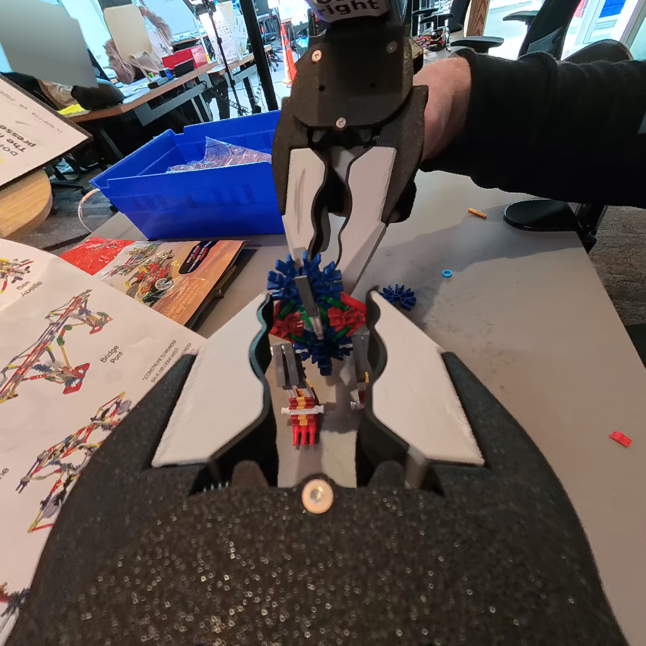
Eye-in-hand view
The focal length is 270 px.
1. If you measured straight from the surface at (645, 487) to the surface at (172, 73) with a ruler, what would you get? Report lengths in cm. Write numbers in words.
Two hundred ninety centimetres
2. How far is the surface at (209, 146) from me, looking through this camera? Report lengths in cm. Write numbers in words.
Forty-six centimetres
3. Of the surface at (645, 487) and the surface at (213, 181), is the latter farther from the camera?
Yep
